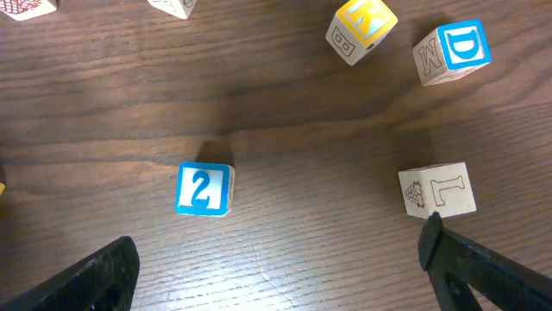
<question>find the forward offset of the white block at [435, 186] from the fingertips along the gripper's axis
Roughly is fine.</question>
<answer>0.07m.</answer>
